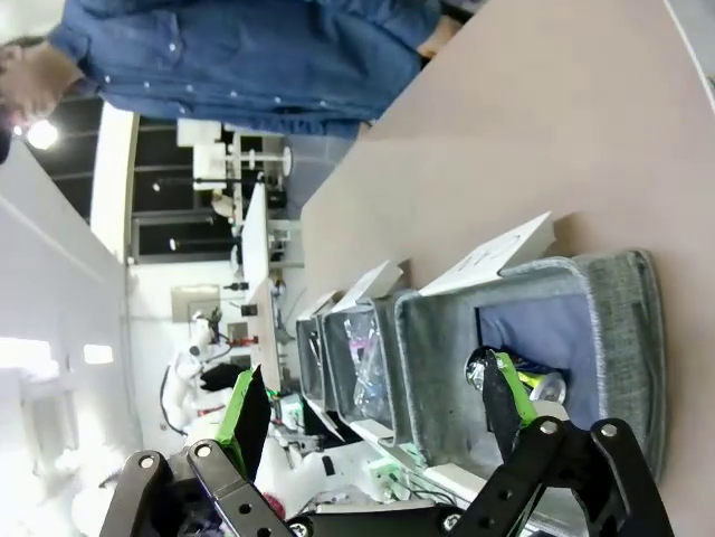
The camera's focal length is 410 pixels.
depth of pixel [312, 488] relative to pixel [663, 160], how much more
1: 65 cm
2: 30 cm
1: 65 cm
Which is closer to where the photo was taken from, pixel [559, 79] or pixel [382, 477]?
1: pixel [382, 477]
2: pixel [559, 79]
2: pixel [559, 79]
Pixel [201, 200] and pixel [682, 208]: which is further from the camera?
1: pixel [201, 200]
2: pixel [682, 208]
1: pixel [201, 200]
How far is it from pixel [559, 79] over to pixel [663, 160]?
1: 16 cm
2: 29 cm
1: 16 cm
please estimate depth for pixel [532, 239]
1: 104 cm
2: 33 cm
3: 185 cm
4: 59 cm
2: 33 cm
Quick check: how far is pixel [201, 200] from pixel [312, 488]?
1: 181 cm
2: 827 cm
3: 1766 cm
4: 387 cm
4: 387 cm
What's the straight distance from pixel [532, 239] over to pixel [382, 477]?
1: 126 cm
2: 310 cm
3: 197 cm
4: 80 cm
4: 80 cm
